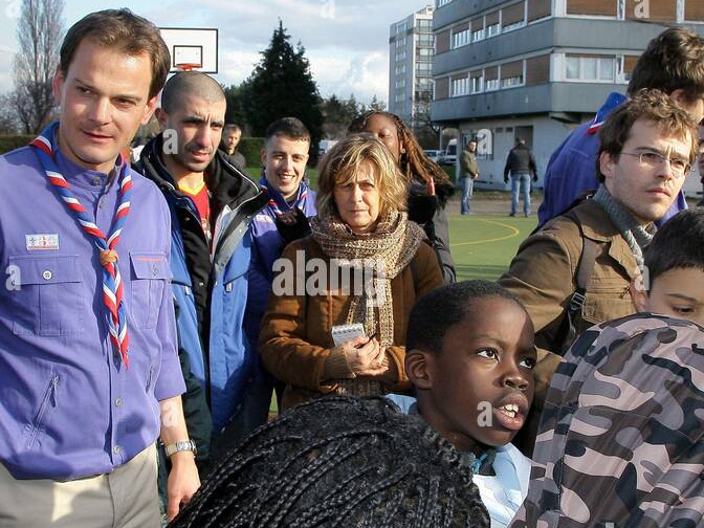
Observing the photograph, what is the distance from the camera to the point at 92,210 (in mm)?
3263

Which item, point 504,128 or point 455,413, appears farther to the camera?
point 504,128

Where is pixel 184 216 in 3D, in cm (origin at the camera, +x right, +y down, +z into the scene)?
(-85, -24, 486)

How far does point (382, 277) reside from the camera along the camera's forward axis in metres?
4.37

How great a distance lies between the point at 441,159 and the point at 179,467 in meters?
39.4

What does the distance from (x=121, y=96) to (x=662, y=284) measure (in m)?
1.82

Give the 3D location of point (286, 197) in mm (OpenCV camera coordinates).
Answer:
(-382, -383, 5581)

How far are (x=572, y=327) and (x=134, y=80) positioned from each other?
179cm

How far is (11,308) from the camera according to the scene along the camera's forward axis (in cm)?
303

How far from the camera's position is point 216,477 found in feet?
5.30

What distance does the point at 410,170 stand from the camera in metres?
5.89

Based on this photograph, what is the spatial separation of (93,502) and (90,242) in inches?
34.1

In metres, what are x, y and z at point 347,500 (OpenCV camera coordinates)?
(-0.01, 0.37, 1.48)

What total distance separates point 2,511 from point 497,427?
63.1 inches

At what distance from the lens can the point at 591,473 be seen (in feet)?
4.40

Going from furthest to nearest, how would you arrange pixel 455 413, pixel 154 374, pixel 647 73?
1. pixel 647 73
2. pixel 154 374
3. pixel 455 413

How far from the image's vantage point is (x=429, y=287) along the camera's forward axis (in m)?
4.52

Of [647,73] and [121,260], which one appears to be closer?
[121,260]

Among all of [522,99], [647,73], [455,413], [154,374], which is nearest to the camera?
[455,413]

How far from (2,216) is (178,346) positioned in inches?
64.2

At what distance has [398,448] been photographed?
1559mm

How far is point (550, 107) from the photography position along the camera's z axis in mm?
52776

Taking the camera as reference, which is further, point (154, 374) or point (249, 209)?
point (249, 209)
